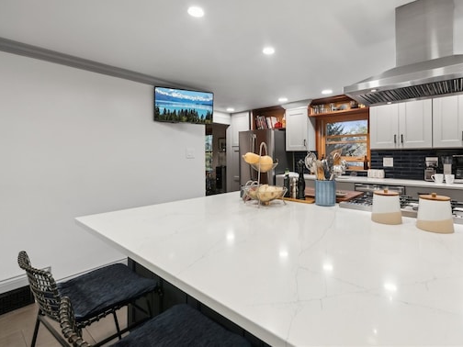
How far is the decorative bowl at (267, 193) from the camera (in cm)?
171.6
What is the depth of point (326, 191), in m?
1.700
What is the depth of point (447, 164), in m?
3.442
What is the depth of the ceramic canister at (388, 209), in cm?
127.0
